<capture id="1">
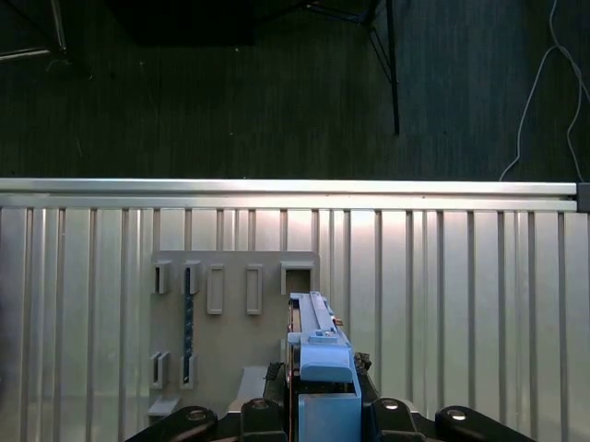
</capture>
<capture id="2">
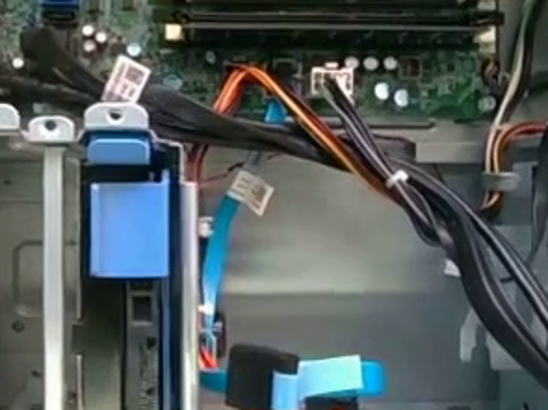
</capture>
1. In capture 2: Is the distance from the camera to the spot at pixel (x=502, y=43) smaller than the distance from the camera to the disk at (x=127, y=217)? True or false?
false
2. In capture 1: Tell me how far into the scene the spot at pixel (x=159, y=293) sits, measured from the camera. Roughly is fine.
0.4 m
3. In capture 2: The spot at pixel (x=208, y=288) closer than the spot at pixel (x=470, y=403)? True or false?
true
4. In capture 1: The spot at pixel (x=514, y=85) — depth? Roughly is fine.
1.3 m
